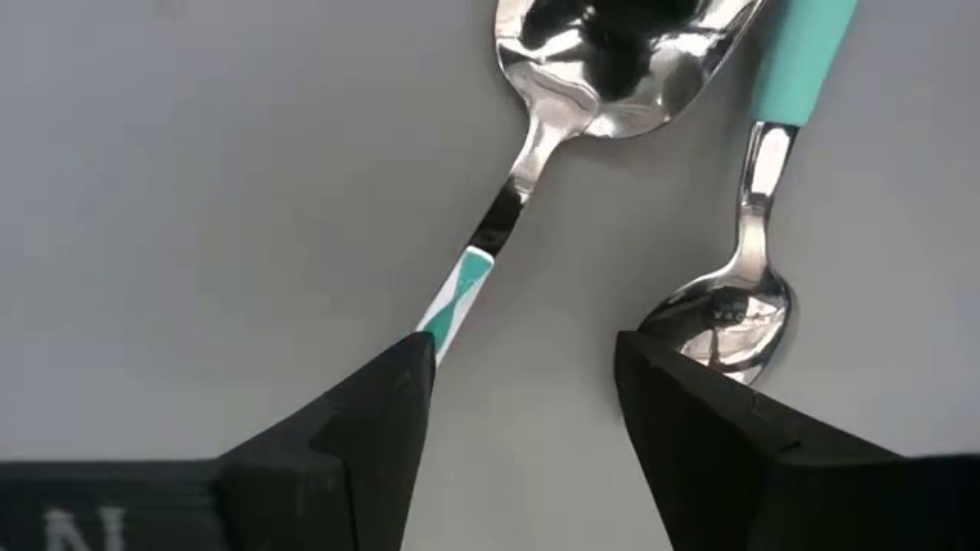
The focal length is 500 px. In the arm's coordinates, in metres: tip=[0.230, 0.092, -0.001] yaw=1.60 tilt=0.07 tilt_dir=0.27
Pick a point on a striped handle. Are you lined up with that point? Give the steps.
Striped handle: at (444, 320)
Spot straight below the gripper: (531, 336)
Error right in the picture ≈ -0.020 m
Error up in the picture ≈ 0.007 m
Picture right, in the arm's axes = (cos(yaw), sin(yaw)) = (cos(1.60), sin(1.60)) = (-0.029, 1.000)
Picture up, in the arm's axes = (-sin(yaw), cos(yaw)) = (-1.000, -0.029)
Move = error right × picture right + error up × picture up = -0.020 × (-0.029, 1.000) + 0.007 × (-1.000, -0.029) = (-0.006, -0.020) m
Goal = tip + move = (0.230, 0.092) + (-0.006, -0.020) = (0.224, 0.072) m
Length of the move = √((-0.006)² + (-0.020)²) = 0.021 m
Lined up (within 0.02 m)? 0.021 ≥ 0.02, so no
